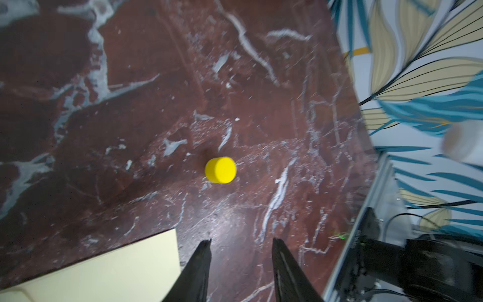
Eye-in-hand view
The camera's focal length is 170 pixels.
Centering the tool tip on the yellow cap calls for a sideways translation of 0.8 inches to the left.
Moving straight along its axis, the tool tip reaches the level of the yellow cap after 3.1 inches.
